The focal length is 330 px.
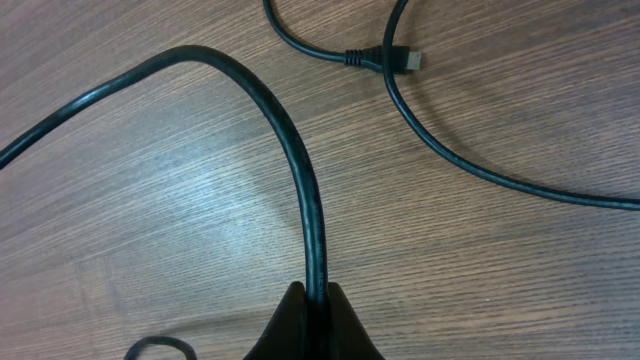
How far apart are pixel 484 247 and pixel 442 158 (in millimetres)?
56

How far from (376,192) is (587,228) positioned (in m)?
0.11

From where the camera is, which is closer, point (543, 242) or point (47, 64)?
point (543, 242)

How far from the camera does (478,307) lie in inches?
7.25

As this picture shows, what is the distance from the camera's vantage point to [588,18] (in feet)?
0.55

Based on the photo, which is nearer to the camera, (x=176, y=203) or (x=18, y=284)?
(x=176, y=203)

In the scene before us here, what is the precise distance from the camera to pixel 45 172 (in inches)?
11.68

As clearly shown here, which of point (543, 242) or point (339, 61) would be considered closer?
point (543, 242)

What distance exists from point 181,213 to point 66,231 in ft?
0.42

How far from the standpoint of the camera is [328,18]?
0.694 feet

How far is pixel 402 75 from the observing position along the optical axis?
0.20 metres

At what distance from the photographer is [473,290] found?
0.607ft

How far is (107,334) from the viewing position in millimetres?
273

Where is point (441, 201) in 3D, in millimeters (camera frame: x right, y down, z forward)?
(73, 13, 190)

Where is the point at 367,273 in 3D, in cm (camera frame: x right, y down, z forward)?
(3.2, 5.9, 20.4)

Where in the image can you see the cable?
(308, 201)

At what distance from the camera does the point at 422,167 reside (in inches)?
7.62

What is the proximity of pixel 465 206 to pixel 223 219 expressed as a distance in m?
0.16
